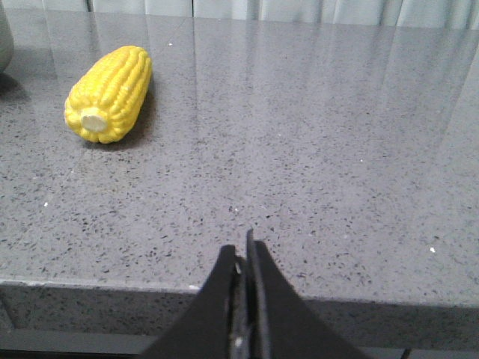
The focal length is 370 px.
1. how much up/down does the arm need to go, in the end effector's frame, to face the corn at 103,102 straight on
Jog 2.4 centimeters up.
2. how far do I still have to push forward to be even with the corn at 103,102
Estimated 16.3 centimeters.
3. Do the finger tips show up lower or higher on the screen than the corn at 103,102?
The finger tips are lower in the picture.
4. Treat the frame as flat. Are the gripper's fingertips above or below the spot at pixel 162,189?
In the frame, the gripper's fingertips are below the spot at pixel 162,189.
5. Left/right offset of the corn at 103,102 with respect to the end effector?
It's 9.9 centimeters to the left.
